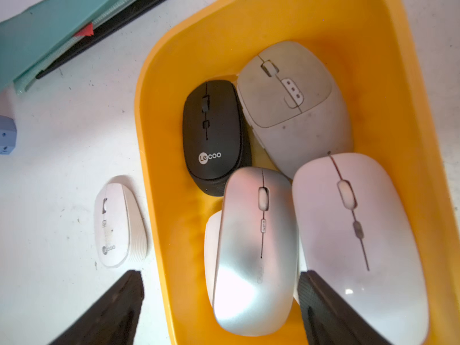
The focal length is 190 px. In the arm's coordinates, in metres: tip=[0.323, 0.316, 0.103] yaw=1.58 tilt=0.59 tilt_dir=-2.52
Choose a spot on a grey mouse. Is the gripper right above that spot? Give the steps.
Grey mouse: pixel (255, 278)
Spot straight below the gripper: (247, 251)
Offset right in the picture ≈ 0.006 m
Offset up in the picture ≈ -0.017 m
Picture right, in the arm's axes = (cos(yaw), sin(yaw)) = (cos(1.58), sin(1.58)) = (-0.009, 1.000)
Picture up, in the arm's axes = (-sin(yaw), cos(yaw)) = (-1.000, -0.009)
Move = offset right × picture right + offset up × picture up = 0.006 × (-0.009, 1.000) + (-0.017) × (-1.000, -0.009) = (0.017, 0.006) m
Target = tip + move = (0.323, 0.316) + (0.017, 0.006) = (0.340, 0.322) m
Length of the move = √(0.017² + 0.006²) = 0.018 m
Lined up (within 0.02 m)? 0.018 < 0.02, so yes
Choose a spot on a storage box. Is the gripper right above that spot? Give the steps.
Storage box: pixel (355, 34)
Spot straight below the gripper: (247, 251)
Offset right in the picture ≈ 0.067 m
Offset up in the picture ≈ 0.133 m
Picture right, in the arm's axes = (cos(yaw), sin(yaw)) = (cos(1.58), sin(1.58)) = (-0.009, 1.000)
Picture up, in the arm's axes = (-sin(yaw), cos(yaw)) = (-1.000, -0.009)
Move = offset right × picture right + offset up × picture up = 0.067 × (-0.009, 1.000) + 0.133 × (-1.000, -0.009) = (-0.134, 0.066) m
Target = tip + move = (0.323, 0.316) + (-0.134, 0.066) = (0.189, 0.382) m
Length of the move = √((-0.134)² + 0.066²) = 0.149 m
Lined up (within 0.02 m)? 0.149 ≥ 0.02, so no
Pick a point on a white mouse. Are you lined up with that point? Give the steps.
White mouse: pixel (357, 235)
Spot straight below the gripper: (247, 251)
Offset right in the picture ≈ 0.065 m
Offset up in the picture ≈ 0.018 m
Picture right, in the arm's axes = (cos(yaw), sin(yaw)) = (cos(1.58), sin(1.58)) = (-0.009, 1.000)
Picture up, in the arm's axes = (-sin(yaw), cos(yaw)) = (-1.000, -0.009)
Move = offset right × picture right + offset up × picture up = 0.065 × (-0.009, 1.000) + 0.018 × (-1.000, -0.009) = (-0.019, 0.065) m
Target = tip + move = (0.323, 0.316) + (-0.019, 0.065) = (0.304, 0.381) m
Length of the move = √((-0.019)² + 0.065²) = 0.068 m
Lined up (within 0.02 m)? 0.068 ≥ 0.02, so no
